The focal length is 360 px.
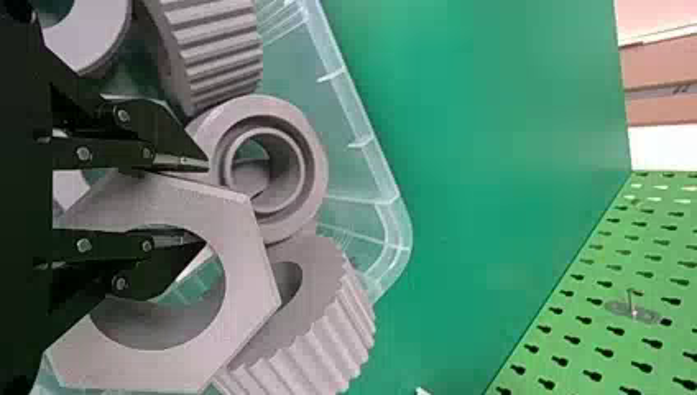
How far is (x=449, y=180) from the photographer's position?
0.516 m

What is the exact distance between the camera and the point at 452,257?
53.5 centimetres

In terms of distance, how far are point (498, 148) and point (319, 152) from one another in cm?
41.9

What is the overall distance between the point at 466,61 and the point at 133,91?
43.4 centimetres

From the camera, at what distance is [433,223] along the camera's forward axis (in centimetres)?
50.3

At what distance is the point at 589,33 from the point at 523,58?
0.840 feet

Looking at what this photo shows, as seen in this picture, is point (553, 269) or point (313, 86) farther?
point (553, 269)

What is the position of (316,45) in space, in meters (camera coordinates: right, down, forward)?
(-0.020, -0.094, 0.214)

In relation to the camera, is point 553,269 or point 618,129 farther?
point 618,129

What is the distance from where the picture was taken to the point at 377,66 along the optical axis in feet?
1.394

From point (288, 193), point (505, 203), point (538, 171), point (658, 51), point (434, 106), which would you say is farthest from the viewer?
point (658, 51)

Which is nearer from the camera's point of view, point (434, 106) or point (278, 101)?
point (278, 101)

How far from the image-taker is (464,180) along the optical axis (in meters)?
0.535

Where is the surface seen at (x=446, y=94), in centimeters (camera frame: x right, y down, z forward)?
(13.5, -14.9, 49.8)

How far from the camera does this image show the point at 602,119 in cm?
79.9

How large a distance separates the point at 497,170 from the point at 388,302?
288 millimetres

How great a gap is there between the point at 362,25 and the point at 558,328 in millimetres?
627

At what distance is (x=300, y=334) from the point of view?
0.183 meters

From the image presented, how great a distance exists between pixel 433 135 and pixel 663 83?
122.2 centimetres

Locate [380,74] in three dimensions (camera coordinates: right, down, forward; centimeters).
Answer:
(3.7, -15.2, 42.9)

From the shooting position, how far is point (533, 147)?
2.103 ft

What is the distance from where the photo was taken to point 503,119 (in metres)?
0.581

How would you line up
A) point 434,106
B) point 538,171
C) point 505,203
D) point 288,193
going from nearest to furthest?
point 288,193, point 434,106, point 505,203, point 538,171
